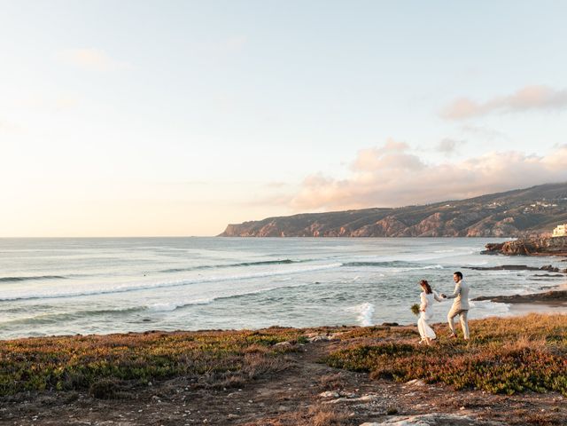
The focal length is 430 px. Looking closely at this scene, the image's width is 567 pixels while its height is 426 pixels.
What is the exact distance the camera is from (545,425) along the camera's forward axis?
665 cm

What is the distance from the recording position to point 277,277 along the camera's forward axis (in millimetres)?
62344

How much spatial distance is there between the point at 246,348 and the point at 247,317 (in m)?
19.2

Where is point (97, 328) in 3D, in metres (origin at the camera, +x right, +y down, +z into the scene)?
(-13.00, 8.10, 29.80)

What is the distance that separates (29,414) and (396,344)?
10.2m

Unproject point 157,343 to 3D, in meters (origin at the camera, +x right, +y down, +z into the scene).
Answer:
(-5.16, 5.31, 17.39)

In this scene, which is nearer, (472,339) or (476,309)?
(472,339)

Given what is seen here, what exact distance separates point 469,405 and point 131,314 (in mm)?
31682

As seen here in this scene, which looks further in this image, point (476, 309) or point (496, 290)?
point (496, 290)

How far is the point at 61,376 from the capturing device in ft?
34.1

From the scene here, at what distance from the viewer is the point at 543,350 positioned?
11.6 meters

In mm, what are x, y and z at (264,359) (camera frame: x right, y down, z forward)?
(-557, 4285, 12430)

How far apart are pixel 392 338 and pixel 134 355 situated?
10.00 metres

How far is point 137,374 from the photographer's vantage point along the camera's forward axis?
10859 mm

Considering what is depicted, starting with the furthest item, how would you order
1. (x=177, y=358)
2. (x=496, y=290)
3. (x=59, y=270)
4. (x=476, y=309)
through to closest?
(x=59, y=270) > (x=496, y=290) > (x=476, y=309) > (x=177, y=358)

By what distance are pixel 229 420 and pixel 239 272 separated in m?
62.5

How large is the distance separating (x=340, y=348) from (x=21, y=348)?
1132cm

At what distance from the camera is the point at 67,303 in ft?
132

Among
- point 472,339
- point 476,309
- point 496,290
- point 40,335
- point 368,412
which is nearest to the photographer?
point 368,412

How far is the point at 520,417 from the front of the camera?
23.3 feet

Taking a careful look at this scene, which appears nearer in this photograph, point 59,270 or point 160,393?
point 160,393

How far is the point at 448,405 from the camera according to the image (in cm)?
808

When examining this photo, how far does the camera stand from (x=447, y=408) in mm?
7832
